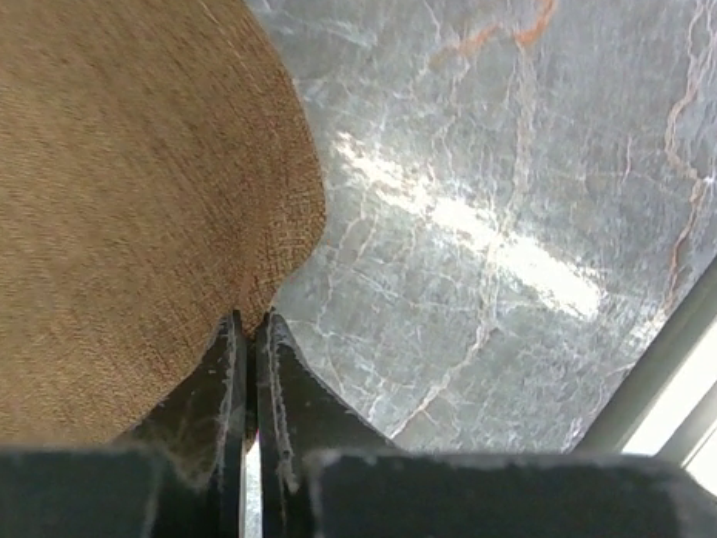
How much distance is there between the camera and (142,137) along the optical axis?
16.3 cm

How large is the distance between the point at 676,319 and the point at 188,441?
0.16 metres

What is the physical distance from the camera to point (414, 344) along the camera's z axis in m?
0.19

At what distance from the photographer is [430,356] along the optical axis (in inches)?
7.41

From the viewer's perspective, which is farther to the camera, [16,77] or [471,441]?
[471,441]

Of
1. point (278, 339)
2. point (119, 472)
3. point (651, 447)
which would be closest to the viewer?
point (119, 472)

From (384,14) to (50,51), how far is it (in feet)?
0.28

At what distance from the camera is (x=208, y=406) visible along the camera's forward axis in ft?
0.30

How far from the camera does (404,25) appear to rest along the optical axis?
167 mm

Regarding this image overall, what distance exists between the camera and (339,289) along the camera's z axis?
0.18 meters

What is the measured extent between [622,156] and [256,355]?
11.6 cm

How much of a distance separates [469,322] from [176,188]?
86mm

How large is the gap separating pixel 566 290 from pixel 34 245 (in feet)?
0.47

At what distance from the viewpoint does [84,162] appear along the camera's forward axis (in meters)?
0.16

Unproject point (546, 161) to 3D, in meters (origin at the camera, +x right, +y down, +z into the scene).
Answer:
(0.048, -0.028, 0.180)

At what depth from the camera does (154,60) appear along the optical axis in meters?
0.16

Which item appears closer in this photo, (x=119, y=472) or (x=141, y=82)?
(x=119, y=472)

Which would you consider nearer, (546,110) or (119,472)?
(119,472)

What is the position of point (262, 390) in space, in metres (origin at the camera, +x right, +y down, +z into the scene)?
(-0.015, 0.019, 0.102)

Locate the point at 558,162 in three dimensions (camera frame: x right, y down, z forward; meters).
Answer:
(0.051, -0.028, 0.181)

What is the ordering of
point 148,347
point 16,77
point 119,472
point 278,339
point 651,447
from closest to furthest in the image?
1. point 119,472
2. point 278,339
3. point 16,77
4. point 148,347
5. point 651,447

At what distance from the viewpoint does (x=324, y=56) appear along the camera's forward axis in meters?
0.17

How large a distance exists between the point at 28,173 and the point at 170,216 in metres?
0.04
